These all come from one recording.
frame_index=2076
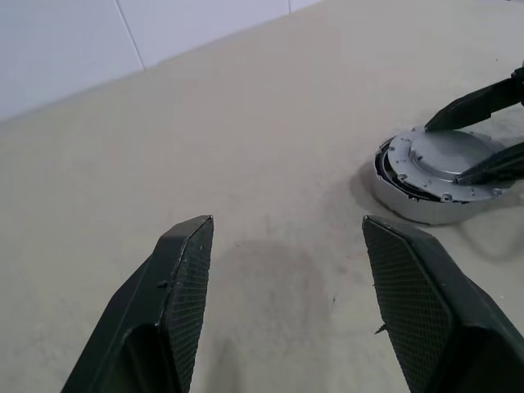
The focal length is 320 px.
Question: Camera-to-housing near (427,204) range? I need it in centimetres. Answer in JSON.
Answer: {"answer_cm": 23.0}

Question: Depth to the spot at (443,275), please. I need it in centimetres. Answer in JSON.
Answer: {"answer_cm": 6.6}

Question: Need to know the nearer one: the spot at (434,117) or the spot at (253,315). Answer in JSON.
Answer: {"answer": "spot at (253,315)"}

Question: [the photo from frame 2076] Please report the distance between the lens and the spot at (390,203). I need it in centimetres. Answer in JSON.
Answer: {"answer_cm": 25.2}

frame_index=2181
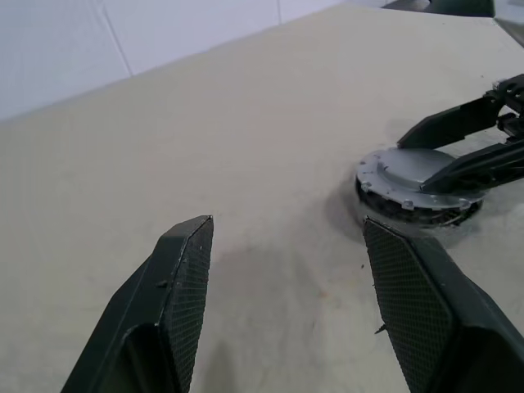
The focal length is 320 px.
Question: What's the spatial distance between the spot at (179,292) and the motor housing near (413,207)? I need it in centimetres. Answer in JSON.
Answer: {"answer_cm": 19.5}

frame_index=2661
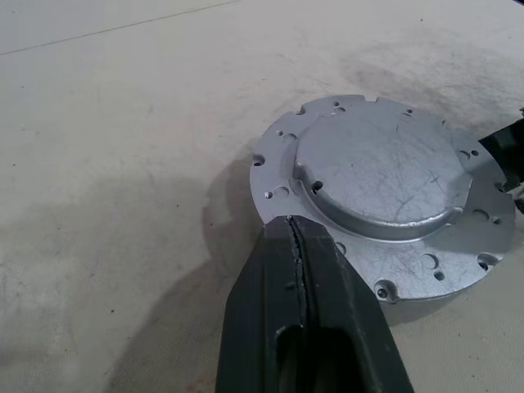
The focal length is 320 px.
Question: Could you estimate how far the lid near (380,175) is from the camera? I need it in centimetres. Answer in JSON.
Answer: {"answer_cm": 11.1}

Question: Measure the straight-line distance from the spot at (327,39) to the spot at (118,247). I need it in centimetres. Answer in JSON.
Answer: {"answer_cm": 21.2}

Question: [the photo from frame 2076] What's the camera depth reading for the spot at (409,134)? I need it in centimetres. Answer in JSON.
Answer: {"answer_cm": 27.1}

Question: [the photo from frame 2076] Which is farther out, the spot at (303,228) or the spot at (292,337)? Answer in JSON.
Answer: {"answer": "spot at (303,228)"}

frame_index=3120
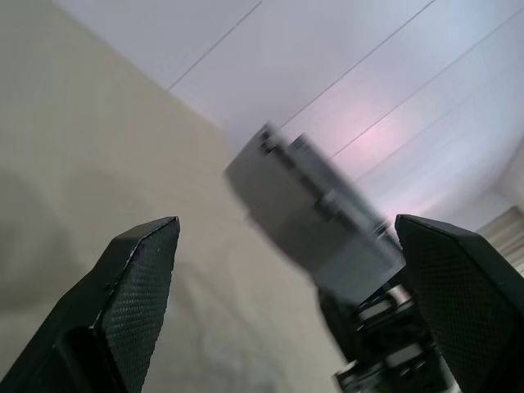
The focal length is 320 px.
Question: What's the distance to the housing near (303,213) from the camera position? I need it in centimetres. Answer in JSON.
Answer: {"answer_cm": 9.8}

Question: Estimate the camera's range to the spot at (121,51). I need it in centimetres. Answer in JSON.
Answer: {"answer_cm": 56.1}

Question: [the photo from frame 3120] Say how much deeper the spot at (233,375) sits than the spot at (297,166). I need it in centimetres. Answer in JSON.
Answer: {"answer_cm": 15.8}

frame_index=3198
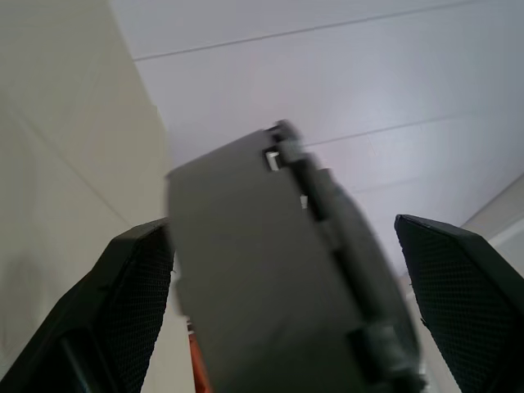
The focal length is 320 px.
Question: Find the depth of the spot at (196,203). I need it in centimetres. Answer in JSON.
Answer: {"answer_cm": 8.2}

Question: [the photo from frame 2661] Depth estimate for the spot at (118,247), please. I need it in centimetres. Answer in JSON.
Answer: {"answer_cm": 12.6}

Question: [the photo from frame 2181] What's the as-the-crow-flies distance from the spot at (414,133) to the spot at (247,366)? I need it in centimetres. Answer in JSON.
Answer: {"answer_cm": 21.7}

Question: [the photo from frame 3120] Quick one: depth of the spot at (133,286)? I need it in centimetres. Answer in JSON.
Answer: {"answer_cm": 7.0}

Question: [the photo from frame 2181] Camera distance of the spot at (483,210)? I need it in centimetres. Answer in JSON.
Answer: {"answer_cm": 24.4}

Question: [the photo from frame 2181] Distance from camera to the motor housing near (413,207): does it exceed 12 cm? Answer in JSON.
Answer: {"answer": true}

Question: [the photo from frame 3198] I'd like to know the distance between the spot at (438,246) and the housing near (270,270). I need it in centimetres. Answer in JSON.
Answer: {"answer_cm": 4.4}

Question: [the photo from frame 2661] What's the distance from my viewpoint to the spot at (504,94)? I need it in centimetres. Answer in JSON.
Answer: {"answer_cm": 22.0}

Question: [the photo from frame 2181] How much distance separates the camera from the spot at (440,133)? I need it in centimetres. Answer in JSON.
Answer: {"answer_cm": 25.8}

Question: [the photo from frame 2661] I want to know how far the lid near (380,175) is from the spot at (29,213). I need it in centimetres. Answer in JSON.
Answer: {"answer_cm": 13.8}

